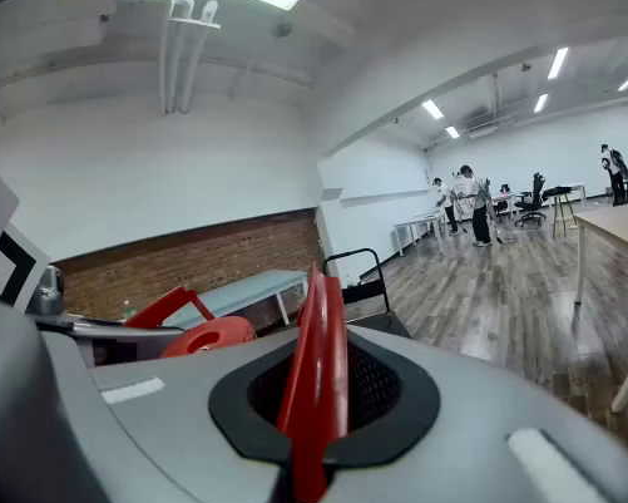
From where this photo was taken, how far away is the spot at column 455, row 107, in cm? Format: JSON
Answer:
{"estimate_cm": 311.4}
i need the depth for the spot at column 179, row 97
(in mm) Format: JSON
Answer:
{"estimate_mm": 1401}
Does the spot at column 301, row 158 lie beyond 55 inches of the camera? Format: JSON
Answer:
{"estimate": true}
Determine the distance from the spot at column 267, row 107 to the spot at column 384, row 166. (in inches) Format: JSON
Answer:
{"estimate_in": 110.8}
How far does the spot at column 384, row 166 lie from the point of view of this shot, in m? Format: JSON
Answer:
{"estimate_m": 3.805}
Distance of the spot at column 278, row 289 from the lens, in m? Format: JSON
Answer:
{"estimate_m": 1.499}
